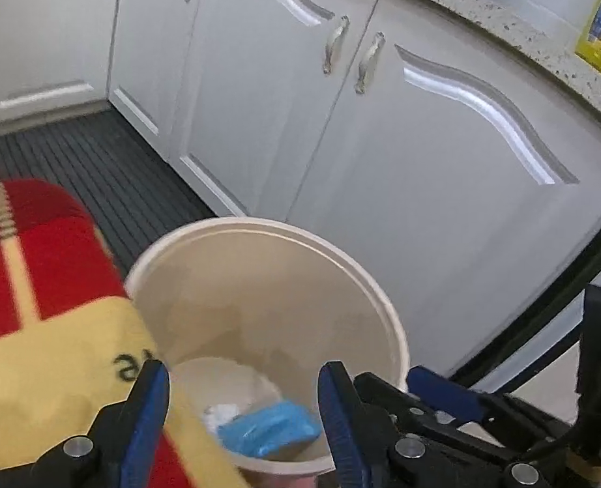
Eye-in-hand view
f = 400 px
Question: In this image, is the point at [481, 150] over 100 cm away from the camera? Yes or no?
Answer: No

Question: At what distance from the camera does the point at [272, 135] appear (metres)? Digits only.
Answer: 0.779

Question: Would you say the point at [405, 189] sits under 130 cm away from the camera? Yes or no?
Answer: Yes

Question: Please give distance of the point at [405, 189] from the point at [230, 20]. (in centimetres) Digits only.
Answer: 50.3

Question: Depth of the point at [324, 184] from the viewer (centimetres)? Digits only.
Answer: 72.8

